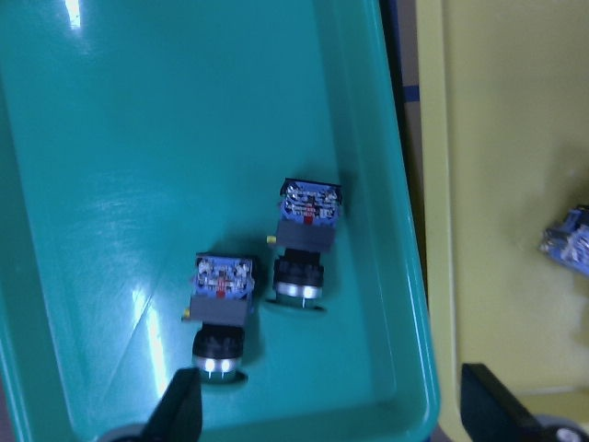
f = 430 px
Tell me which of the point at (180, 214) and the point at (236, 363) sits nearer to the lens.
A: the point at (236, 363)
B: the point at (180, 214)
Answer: A
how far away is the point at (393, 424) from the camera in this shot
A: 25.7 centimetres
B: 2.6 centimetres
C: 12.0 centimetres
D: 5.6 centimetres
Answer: A
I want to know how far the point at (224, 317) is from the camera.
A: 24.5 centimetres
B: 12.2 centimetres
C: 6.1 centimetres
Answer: A
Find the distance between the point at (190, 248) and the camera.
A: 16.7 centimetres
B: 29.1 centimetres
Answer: B
